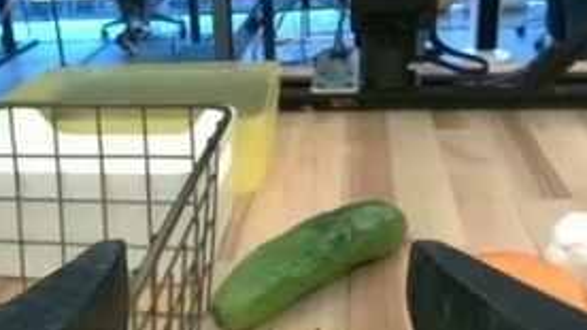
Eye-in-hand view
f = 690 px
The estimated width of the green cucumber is 3.7 centimetres.
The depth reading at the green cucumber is 42.9 centimetres.
